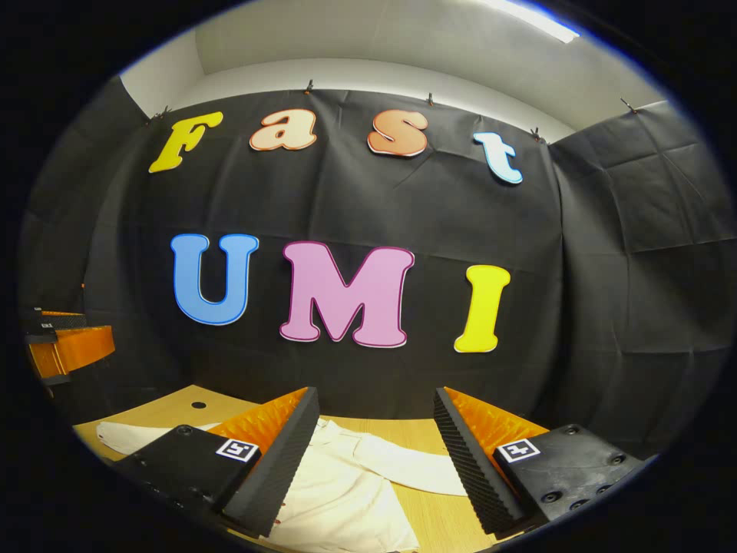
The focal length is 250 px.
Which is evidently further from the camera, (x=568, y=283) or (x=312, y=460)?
(x=568, y=283)

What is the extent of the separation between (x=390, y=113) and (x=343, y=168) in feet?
1.368

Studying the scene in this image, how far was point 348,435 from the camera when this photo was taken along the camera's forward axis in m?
0.575

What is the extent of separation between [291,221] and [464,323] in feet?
2.069

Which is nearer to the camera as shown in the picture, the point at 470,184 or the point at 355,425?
the point at 355,425

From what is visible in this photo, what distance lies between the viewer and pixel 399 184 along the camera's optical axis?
2.393 feet

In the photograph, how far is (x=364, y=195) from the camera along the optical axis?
0.705 m

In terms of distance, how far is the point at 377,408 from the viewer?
695 millimetres

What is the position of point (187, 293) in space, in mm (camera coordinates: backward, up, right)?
(-604, -55, -557)

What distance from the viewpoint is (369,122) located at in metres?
0.769

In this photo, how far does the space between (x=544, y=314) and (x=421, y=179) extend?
2.368ft

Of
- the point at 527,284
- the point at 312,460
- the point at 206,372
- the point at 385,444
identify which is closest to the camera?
the point at 312,460

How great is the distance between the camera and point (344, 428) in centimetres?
63.6

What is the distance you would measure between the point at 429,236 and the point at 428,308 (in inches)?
9.55

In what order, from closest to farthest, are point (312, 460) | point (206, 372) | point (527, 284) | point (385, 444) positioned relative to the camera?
1. point (312, 460)
2. point (385, 444)
3. point (206, 372)
4. point (527, 284)

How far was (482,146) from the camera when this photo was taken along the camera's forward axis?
2.650 feet

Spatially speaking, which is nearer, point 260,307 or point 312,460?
point 312,460

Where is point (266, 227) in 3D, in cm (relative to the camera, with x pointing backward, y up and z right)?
(-67.7, 16.6, -30.7)

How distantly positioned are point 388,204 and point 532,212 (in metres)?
0.595

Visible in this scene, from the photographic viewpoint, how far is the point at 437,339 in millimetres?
699

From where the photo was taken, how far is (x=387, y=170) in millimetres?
733

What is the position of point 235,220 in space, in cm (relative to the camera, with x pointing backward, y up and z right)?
(-66.2, 19.7, -41.2)

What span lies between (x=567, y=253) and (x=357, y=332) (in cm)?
92.7
